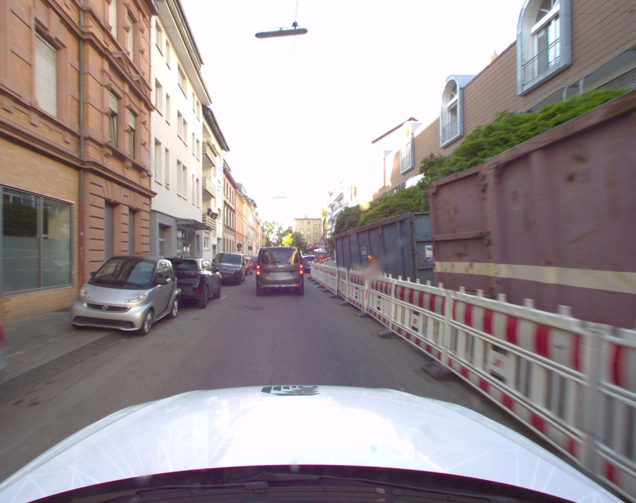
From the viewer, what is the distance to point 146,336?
6410 millimetres

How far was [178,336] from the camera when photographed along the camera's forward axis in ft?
21.1

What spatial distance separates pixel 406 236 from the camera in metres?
7.36

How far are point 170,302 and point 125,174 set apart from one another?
6.36 m

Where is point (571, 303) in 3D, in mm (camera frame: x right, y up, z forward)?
(2156, -449, 3214)

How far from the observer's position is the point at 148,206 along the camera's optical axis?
14.2 meters

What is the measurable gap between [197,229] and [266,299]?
1256 centimetres

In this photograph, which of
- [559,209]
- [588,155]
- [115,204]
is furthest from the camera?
[115,204]

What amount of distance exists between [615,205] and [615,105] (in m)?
0.69

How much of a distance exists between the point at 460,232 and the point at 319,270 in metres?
14.9

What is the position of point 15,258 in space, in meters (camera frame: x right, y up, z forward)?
(-6.78, -0.16, 7.10)

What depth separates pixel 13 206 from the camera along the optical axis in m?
13.3

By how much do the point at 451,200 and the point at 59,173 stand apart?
9.56 meters

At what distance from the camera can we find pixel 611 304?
284cm

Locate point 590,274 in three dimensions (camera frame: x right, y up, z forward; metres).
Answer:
(2.16, -0.19, 3.01)

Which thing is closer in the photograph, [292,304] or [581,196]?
[581,196]

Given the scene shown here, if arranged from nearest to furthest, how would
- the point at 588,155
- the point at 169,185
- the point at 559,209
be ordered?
the point at 588,155, the point at 559,209, the point at 169,185

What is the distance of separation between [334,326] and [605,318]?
16.5 feet

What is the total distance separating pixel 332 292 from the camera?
14.8 metres

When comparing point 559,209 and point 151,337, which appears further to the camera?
point 151,337

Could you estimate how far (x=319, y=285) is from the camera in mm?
17357

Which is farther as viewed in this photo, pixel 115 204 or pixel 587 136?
pixel 115 204

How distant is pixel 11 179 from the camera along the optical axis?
6.96 m
